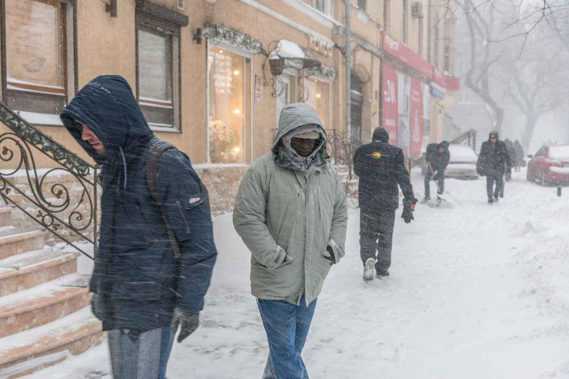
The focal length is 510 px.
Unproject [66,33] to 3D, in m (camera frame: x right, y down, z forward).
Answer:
(-3.10, -2.22, 7.29)

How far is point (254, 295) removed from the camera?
302 centimetres

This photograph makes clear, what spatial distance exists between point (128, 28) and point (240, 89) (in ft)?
13.0

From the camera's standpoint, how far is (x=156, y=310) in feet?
6.83

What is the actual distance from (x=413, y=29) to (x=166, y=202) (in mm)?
26647

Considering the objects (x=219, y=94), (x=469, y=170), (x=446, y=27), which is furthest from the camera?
(x=446, y=27)

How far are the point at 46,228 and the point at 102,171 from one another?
3.79 meters

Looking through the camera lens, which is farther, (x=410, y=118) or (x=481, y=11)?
(x=481, y=11)

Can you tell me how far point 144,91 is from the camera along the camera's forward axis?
29.6ft

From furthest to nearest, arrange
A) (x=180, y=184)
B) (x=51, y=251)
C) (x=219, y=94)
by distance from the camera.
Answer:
(x=219, y=94)
(x=51, y=251)
(x=180, y=184)

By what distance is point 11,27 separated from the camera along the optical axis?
6555mm

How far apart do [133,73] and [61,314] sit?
5.11m

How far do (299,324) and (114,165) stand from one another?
149 cm

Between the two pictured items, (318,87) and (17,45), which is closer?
(17,45)

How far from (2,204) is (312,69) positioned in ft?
33.3

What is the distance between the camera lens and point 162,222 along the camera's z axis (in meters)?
2.07

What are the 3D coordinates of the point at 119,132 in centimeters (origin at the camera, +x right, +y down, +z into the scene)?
(-67, -23, 208)

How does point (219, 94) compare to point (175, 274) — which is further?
point (219, 94)

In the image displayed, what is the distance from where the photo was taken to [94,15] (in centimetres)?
760

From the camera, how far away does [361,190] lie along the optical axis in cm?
623

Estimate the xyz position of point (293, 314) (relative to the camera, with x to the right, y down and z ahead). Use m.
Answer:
(0.05, 0.72, 2.93)

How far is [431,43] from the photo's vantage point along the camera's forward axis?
30.1m

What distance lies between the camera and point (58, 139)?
705 centimetres
